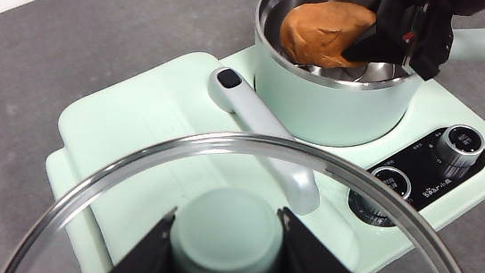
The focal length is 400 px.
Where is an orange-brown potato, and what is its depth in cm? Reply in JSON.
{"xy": [316, 31], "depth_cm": 36.0}
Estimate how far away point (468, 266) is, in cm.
36.2
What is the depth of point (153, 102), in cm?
37.8
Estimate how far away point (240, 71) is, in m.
0.432
